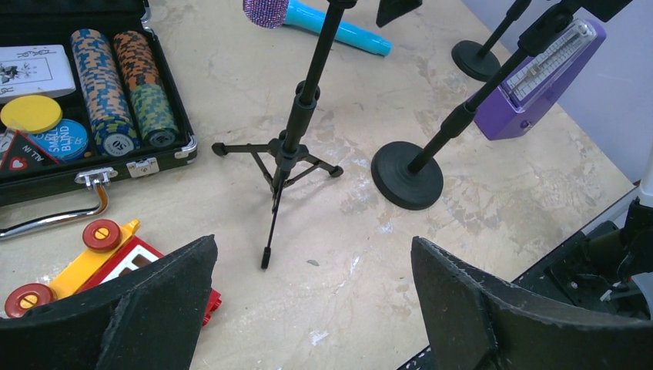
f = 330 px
The spot at pixel (362, 144) appears at a camera distance of 493 millimetres.
Of the spot at pixel (342, 73) and the spot at pixel (258, 327), nearest the camera position is the spot at pixel (258, 327).
Relative to the camera, the spot at pixel (296, 200) sits at a depth of 415 millimetres.
In this image, the depth of the spot at pixel (89, 283) is roughly 268 millimetres.
The z-distance from the camera to the spot at pixel (20, 152) is 324 millimetres.
The spot at pixel (222, 340) has a depth from the camera of 317 millimetres.
